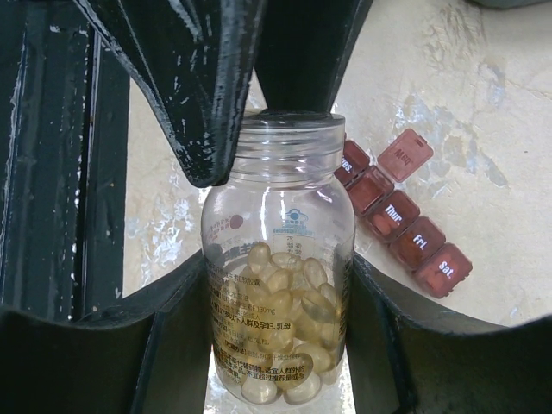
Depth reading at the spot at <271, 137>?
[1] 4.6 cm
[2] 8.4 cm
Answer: 2
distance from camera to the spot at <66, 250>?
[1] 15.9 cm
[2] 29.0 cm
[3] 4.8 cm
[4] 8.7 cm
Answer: 2
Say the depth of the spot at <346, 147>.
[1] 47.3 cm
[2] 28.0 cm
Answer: 2
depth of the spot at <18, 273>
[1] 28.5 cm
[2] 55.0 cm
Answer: 1
